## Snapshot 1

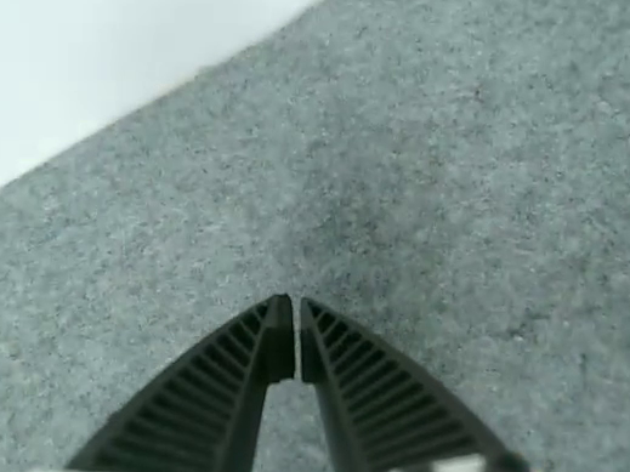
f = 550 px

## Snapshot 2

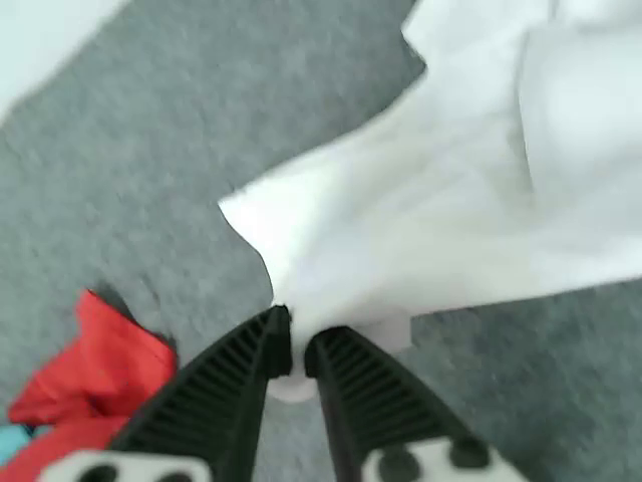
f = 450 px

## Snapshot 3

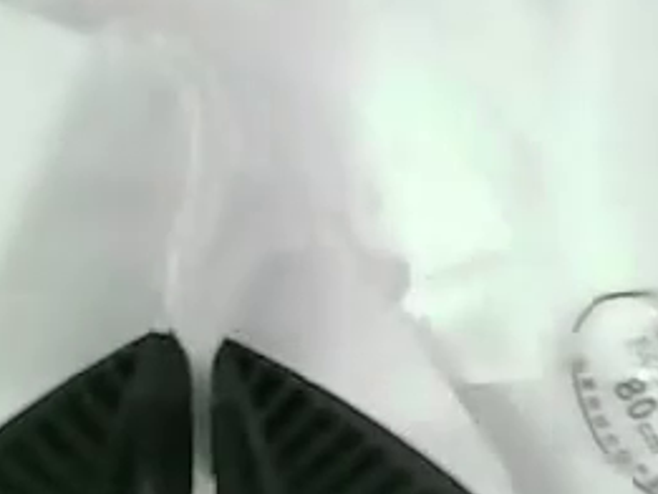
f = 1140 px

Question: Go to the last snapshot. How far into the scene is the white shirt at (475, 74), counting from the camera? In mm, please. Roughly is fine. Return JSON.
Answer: {"result_mm": 144}

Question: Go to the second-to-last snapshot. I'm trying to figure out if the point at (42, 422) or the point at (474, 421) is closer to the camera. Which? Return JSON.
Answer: {"result": "point at (474, 421)"}

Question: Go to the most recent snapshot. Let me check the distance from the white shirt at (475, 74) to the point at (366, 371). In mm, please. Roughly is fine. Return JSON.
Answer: {"result_mm": 40}

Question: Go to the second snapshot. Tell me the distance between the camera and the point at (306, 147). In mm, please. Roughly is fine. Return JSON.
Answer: {"result_mm": 332}

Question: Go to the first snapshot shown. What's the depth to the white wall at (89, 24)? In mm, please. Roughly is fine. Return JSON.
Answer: {"result_mm": 320}

